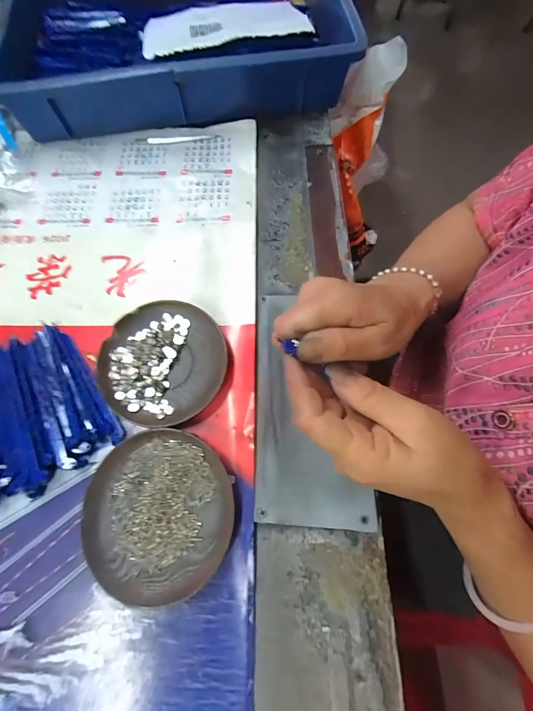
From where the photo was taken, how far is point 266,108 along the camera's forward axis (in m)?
0.37

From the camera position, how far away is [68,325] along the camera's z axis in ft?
1.01

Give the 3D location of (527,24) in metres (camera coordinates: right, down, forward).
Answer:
(1.295, -1.657, 1.535)

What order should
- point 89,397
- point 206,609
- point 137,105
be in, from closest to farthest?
point 206,609
point 89,397
point 137,105

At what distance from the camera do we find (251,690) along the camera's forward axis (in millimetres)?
243

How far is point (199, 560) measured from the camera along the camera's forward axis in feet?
0.83

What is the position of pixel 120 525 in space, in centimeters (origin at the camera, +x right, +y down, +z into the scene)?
(-11.6, 13.0, 25.9)

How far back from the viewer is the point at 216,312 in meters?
0.32

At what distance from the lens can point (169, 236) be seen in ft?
1.12

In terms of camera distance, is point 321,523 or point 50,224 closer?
point 321,523

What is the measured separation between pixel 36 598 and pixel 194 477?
14.6 cm

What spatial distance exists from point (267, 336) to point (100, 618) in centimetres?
25.0

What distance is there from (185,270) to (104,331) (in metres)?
0.10

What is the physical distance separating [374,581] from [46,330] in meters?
0.35

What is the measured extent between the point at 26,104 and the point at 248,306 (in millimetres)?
342

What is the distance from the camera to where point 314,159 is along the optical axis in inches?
14.61

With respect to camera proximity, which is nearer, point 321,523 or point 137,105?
point 321,523

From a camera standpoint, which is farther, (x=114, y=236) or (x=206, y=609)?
(x=114, y=236)

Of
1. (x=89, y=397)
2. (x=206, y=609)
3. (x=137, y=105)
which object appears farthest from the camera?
(x=137, y=105)

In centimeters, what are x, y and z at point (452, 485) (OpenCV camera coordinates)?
(10.0, 6.8, 19.0)

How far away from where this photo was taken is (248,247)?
0.34m

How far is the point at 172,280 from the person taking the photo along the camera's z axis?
32.6 centimetres

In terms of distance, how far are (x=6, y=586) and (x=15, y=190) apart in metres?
0.40
